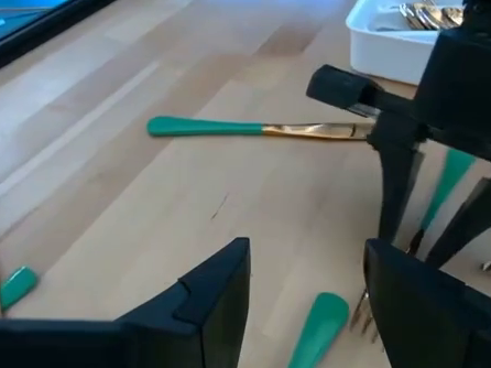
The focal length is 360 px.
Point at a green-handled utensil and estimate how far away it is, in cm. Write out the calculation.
Pixel: (328, 315)
Edge pixels: (300, 337), (327, 350)
Size in the image = sqrt((327 - 300)^2 + (350 - 337)^2) = 30 px
Actual size: about 1.6 cm
Depth = focal length * actual size / size in the image = 360 * 1.6 / 30 = 19.2 cm
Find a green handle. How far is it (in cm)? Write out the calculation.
Pixel: (164, 125)
Edge pixels: (148, 126), (262, 126)
Size in the image = 262 - 148 = 114 px
Actual size: about 10.0 cm
Depth = focal length * actual size / size in the image = 360 * 10.0 / 114 = 31.6 cm
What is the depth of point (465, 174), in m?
0.270
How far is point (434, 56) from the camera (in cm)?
14.1
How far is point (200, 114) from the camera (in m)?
0.325
